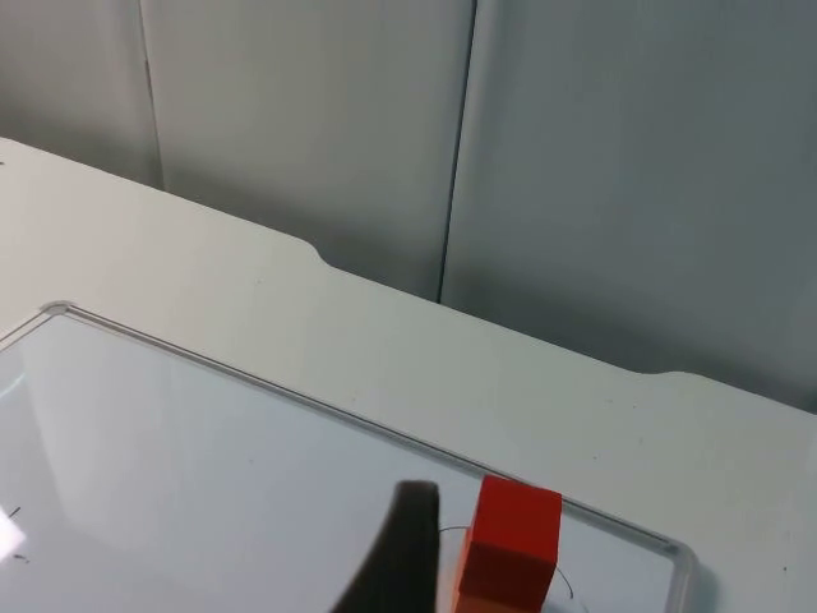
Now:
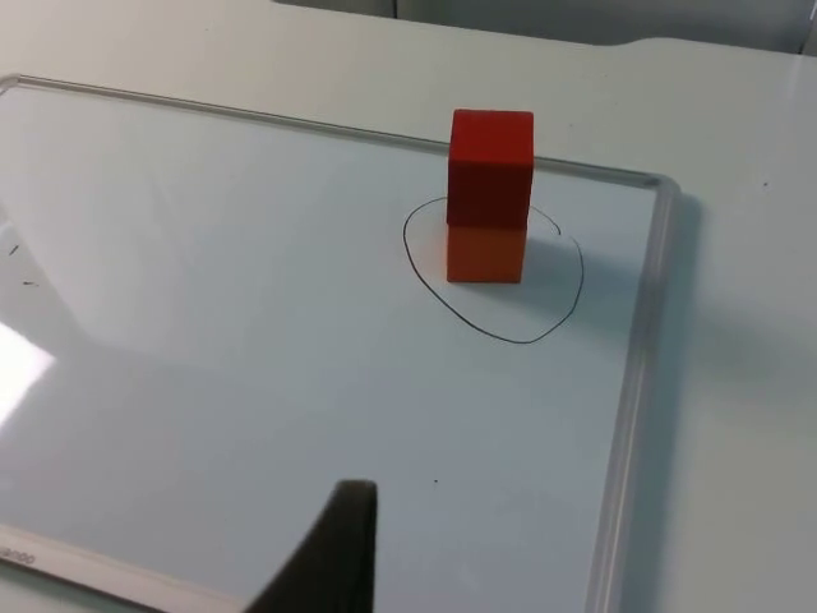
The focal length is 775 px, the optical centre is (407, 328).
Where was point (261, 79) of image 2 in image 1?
[302, 351]
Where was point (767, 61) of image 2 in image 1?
[794, 424]
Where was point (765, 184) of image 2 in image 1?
[784, 573]
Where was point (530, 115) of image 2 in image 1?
[559, 498]
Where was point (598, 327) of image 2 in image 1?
out of view
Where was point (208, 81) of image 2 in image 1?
[252, 344]
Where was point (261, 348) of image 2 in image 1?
out of view
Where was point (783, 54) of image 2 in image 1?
[810, 418]
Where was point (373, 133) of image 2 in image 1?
[400, 435]
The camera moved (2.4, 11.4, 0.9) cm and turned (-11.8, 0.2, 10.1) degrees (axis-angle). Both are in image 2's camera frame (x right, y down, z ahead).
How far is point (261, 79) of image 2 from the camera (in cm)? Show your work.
Same point in image 1: (302, 351)
Lens distortion: small
Corrected for the turn = (302, 351) rotated by (11.8, -0.2, -10.1) degrees = (289, 210)
Disparity in y = 210 - 79 = 131 px
Pixels from centre = 210 - 328 = -118 px
Depth = (focal length × move down - pixels from centre × move ahead) / disparity = (775 × 11.4 - (-118) × 0.9) / 131 = (8835 - (-106.2)) / 131 = 8941.2 / 131 = 68.3 cm
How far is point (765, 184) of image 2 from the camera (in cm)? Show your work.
Same point in image 1: (784, 573)
Lens distortion: small
Corrected for the turn = (784, 573) rotated by (11.8, -0.2, -10.1) degrees = (790, 340)
Disparity in y = 340 - 184 = 156 px
Pixels from centre = 340 - 328 = 12 px
Depth = (focal length × move down - pixels from centre × move ahead) / disparity = (775 × 11.4 - 12 × 0.9) / 156 = (8835 - 10.8) / 156 = 8824.2 / 156 = 56.6 cm
